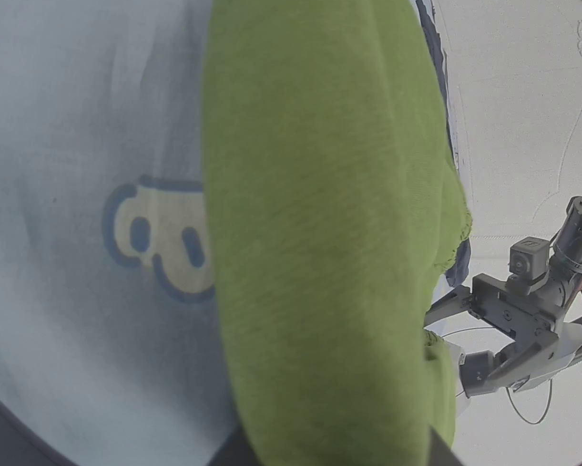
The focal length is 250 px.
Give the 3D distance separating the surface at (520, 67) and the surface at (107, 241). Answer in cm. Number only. 102.7
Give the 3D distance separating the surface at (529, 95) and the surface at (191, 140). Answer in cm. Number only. 96.0
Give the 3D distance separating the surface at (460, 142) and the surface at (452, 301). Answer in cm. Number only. 71.2
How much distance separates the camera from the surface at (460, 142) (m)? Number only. 0.674
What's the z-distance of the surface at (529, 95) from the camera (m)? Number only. 0.479
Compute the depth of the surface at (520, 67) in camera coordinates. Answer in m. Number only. 0.471
